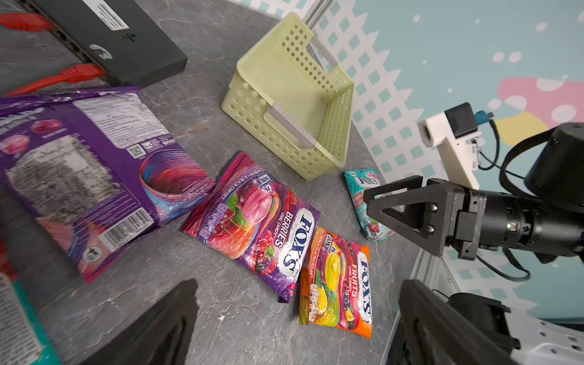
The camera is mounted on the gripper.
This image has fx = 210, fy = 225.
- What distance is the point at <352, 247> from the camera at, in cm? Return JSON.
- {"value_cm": 37.1}
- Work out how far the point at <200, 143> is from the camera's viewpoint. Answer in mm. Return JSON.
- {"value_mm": 293}
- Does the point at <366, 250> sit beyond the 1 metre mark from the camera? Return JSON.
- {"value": false}
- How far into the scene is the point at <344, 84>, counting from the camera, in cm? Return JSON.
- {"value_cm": 51.5}
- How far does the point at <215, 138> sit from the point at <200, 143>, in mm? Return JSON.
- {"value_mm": 23}
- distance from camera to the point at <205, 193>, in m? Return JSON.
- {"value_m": 0.253}
